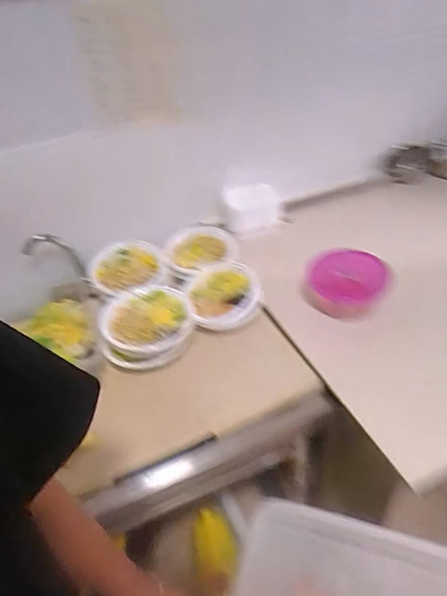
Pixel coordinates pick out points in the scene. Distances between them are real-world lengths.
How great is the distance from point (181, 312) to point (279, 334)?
19.6 cm

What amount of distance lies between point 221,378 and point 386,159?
2.818 ft

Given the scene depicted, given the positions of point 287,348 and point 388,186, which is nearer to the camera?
point 287,348

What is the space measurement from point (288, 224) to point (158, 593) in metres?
0.853

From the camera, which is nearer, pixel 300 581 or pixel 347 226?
pixel 300 581

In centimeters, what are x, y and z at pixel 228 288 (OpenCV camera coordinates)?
(1.1, -1.9, 93.6)

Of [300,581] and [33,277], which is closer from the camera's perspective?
[300,581]

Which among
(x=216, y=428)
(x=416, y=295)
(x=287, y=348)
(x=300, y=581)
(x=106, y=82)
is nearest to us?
(x=300, y=581)

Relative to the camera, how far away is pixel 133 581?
1.717 feet

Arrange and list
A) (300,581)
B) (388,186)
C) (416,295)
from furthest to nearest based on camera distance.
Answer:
(388,186) → (416,295) → (300,581)

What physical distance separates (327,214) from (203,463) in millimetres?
716

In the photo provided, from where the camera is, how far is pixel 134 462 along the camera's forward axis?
2.418 ft

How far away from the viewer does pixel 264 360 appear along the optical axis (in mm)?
852

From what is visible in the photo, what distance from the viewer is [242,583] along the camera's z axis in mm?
325

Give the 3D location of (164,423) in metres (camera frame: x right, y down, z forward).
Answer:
(-0.101, 0.214, 0.787)

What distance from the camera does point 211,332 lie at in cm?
92.8

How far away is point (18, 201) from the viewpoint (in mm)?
942

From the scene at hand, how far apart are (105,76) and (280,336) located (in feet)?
2.082

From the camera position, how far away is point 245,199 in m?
1.163

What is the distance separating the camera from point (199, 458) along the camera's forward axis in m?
0.737

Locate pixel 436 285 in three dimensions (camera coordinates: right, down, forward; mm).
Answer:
(483, -28, 1045)

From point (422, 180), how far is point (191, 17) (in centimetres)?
75.3

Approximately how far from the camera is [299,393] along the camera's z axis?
78.1cm
